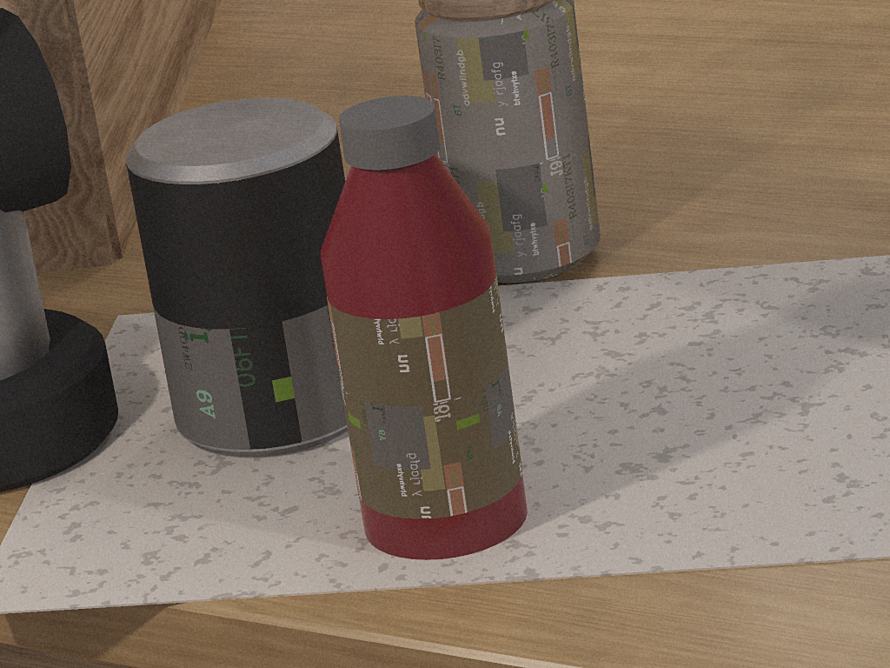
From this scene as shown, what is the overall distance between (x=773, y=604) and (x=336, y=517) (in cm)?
16.2

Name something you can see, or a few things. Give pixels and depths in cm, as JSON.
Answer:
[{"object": "can", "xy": [242, 270], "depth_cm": 93.5}]

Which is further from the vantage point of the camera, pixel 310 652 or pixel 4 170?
pixel 4 170

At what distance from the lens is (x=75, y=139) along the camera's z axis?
3.722ft

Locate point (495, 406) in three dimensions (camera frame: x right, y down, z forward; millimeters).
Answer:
(16, 23, 873)

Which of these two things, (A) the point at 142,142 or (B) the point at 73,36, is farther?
(B) the point at 73,36

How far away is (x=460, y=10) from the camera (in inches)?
40.75

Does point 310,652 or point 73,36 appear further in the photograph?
point 73,36

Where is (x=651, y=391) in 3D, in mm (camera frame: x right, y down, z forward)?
(73, 20, 976)

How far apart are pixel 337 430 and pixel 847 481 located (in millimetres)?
185

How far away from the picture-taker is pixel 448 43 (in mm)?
1041

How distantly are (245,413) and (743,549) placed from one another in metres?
0.193

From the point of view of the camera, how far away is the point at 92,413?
3.218 ft

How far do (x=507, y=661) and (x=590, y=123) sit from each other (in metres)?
0.462

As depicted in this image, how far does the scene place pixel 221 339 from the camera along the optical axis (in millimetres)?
947

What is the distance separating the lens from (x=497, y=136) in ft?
3.446

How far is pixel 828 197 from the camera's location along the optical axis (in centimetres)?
112.3

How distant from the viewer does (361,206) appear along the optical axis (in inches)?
33.37
